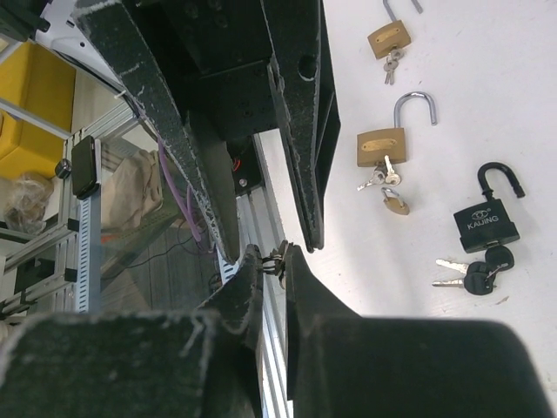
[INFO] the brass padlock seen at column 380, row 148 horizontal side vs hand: Right.
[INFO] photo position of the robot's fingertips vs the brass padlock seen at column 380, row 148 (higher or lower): Lower.
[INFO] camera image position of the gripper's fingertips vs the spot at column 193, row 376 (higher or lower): Higher.
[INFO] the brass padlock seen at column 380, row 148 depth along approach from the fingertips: 29.2 cm.
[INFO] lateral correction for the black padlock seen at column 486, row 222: Right: 23.4 cm.
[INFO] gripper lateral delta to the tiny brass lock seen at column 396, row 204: Right: 15.2 cm.
